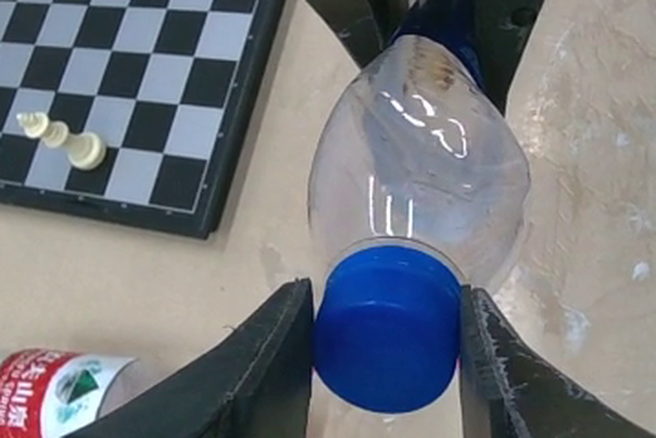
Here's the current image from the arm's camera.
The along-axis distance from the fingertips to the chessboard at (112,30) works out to 347mm.
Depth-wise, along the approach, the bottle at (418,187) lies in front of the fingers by 29mm.
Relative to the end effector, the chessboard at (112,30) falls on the left.
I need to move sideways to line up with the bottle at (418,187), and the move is 7mm to the right.
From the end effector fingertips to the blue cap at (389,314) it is 15mm.
